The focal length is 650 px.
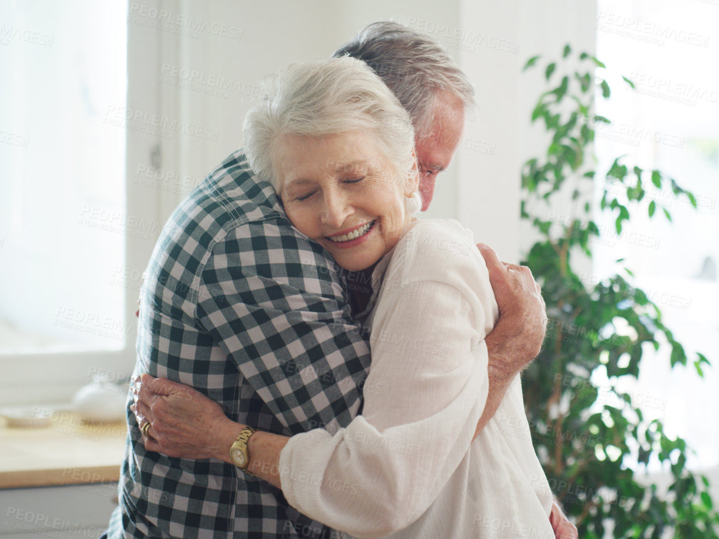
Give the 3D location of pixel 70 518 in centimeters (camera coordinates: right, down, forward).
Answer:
(-77, 67, 177)

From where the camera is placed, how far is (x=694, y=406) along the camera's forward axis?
2.71m

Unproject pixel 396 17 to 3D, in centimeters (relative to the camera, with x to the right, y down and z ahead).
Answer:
(11, -78, 200)

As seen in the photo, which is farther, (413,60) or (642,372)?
(642,372)

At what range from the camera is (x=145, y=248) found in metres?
2.41

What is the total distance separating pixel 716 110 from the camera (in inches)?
104

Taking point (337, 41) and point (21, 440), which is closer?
point (21, 440)

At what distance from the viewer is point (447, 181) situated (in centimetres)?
190

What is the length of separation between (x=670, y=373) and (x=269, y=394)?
7.56ft

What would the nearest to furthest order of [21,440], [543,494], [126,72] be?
[543,494]
[21,440]
[126,72]

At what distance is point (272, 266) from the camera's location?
869 mm

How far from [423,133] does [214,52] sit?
1355 millimetres

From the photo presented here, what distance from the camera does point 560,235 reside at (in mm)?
2357

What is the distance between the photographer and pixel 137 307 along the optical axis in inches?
93.4

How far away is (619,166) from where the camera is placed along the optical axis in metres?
1.80

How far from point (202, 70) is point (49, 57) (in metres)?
0.53

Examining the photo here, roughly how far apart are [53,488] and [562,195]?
1.97 metres

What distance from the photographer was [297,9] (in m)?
2.39

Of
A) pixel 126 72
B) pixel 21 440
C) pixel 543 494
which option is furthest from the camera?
pixel 126 72

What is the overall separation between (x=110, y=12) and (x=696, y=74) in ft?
7.51

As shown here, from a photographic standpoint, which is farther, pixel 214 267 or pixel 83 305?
pixel 83 305

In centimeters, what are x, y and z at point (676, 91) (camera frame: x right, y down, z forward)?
(131, -73, 264)

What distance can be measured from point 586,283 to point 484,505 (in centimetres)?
180
